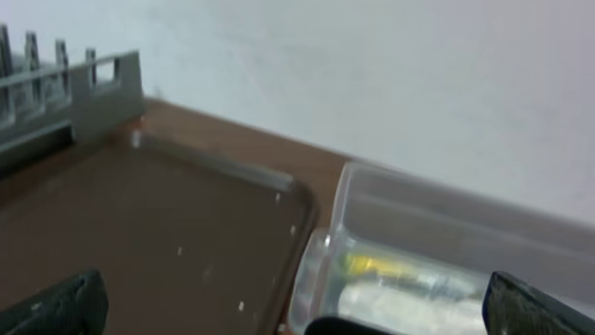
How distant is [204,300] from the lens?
314 millimetres

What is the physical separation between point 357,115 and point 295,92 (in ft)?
0.343

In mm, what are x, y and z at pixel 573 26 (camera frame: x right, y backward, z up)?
(343, -479, 176)

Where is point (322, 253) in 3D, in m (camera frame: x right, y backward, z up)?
(0.025, -0.388, -0.087)

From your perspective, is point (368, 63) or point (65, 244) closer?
point (65, 244)

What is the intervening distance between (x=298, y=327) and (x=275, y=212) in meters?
0.156

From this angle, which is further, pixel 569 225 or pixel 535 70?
pixel 535 70

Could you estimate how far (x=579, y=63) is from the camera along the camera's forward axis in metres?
0.493

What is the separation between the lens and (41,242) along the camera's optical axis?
33.0 centimetres

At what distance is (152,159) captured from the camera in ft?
1.595

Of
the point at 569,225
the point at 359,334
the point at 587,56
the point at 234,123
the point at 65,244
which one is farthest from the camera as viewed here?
the point at 234,123

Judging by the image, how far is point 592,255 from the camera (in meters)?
0.365

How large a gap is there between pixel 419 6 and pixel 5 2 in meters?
0.719

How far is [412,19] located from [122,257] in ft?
1.507

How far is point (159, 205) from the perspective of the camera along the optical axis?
40.8 centimetres

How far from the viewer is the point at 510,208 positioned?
0.364 meters

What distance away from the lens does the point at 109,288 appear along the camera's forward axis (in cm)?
30.5

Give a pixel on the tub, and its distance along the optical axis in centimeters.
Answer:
(448, 237), 37.5 centimeters
